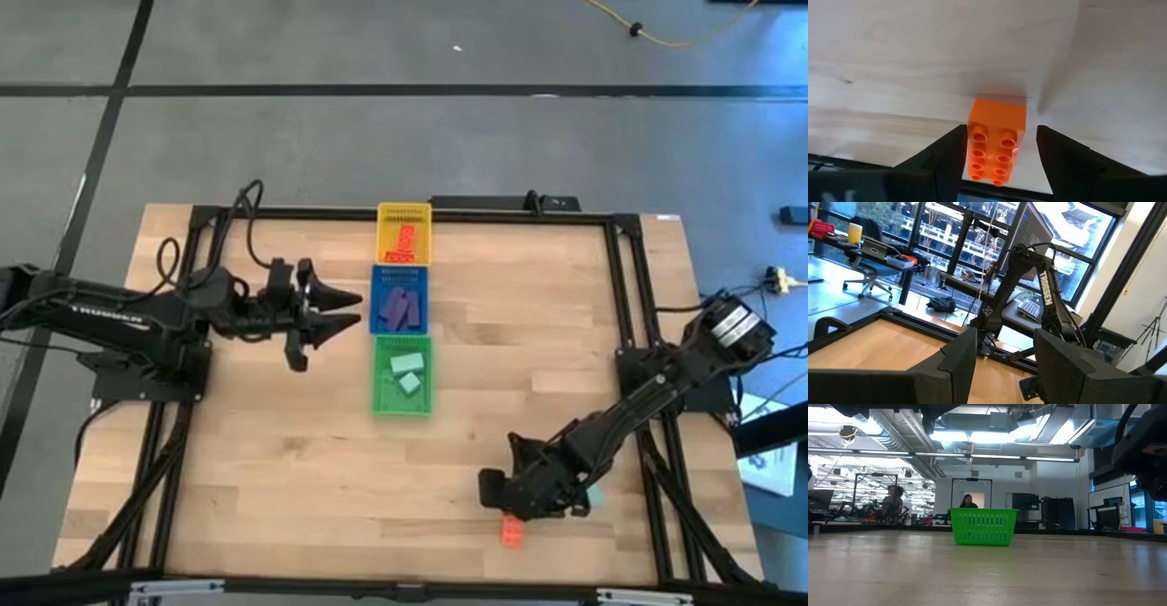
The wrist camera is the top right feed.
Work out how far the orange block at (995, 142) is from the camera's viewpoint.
10.3 cm
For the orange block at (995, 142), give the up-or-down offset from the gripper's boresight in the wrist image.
down by 0.3 cm
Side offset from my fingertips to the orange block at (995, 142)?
left by 0.6 cm
